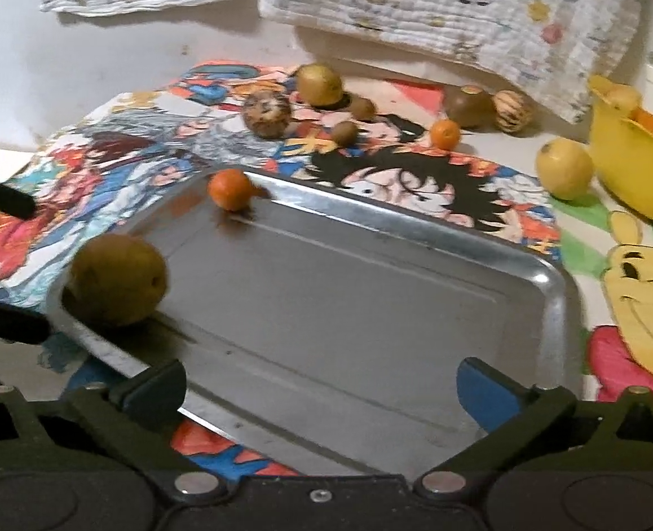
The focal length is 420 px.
(1) How far do you reckon pixel [264, 168] is from pixel [195, 529]?
[A] 53.4 centimeters
[B] 34.7 centimeters
[C] 22.6 centimeters
Solution: B
(2) please estimate depth for pixel [489, 339]
[A] 23.1 centimeters
[B] 50.2 centimeters
Solution: A
(3) What distance separates pixel [614, 386] from the camera?
[A] 3.8 centimeters
[B] 6.7 centimeters
[C] 20.5 centimeters
[D] 11.7 centimeters
Solution: C
(4) Could you estimate how far pixel [312, 132] is from the camera?
[A] 42.3 centimeters
[B] 14.8 centimeters
[C] 8.8 centimeters
[D] 25.0 centimeters
Solution: A
(5) Checking: how far is pixel [195, 529] from my camera right now?
[A] 1.1 centimeters
[B] 2.2 centimeters
[C] 4.5 centimeters
Solution: C
